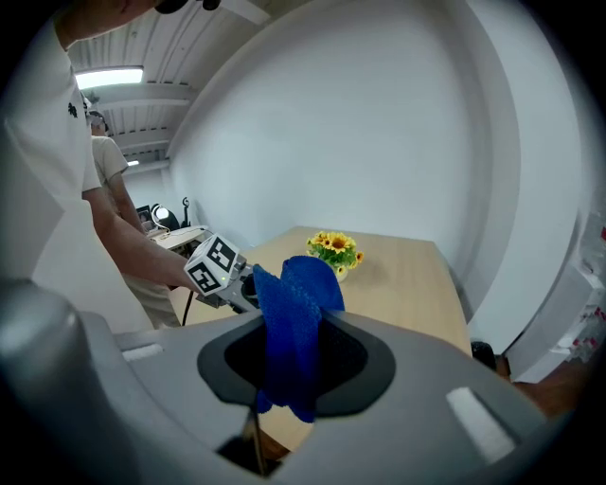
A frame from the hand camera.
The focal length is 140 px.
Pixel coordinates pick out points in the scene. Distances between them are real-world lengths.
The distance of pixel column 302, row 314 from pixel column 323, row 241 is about 38.8 centimetres.
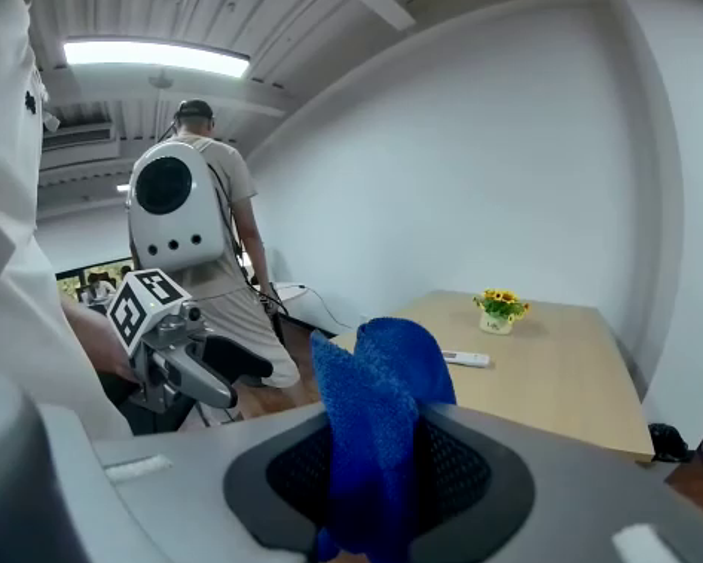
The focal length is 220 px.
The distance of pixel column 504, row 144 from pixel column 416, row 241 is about 81.2 centimetres.
